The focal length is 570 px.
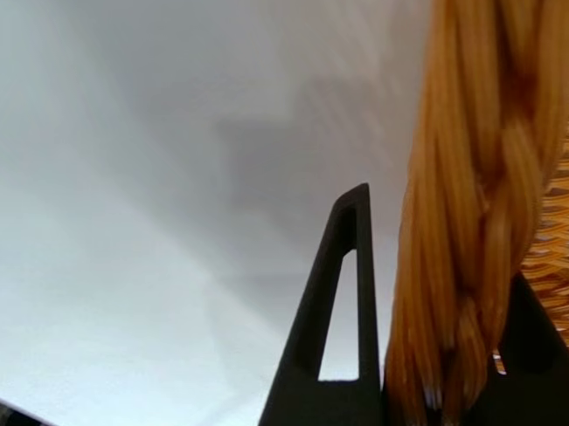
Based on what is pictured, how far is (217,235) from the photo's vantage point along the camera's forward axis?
0.568ft

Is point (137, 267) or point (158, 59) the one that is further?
point (137, 267)

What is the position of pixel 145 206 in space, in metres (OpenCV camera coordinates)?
(-0.038, -0.002, 0.164)

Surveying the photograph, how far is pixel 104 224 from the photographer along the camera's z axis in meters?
0.167

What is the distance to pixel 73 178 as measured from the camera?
15.6cm

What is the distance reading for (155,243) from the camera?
173mm

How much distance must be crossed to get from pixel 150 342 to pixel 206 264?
0.040 m

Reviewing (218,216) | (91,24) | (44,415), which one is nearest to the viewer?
(91,24)

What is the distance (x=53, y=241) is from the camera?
0.552 ft

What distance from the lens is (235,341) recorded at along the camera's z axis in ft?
0.672

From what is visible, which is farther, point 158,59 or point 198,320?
point 198,320

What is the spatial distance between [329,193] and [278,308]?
51 mm

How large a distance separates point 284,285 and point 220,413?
7.5cm

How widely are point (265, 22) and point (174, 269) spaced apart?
8.2cm

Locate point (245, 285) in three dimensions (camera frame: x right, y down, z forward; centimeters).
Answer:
(-1.2, 2.4, 18.8)

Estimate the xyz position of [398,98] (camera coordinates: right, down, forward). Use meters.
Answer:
(0.031, -0.031, 0.150)

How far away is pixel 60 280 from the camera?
0.584 ft

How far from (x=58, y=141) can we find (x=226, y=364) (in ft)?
0.340

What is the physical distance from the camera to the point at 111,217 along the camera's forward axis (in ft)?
0.543

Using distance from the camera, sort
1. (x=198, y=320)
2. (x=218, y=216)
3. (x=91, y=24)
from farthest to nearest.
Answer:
1. (x=198, y=320)
2. (x=218, y=216)
3. (x=91, y=24)

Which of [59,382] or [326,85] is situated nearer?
[326,85]

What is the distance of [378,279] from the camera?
19.3 centimetres

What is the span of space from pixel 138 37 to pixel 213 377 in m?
0.131
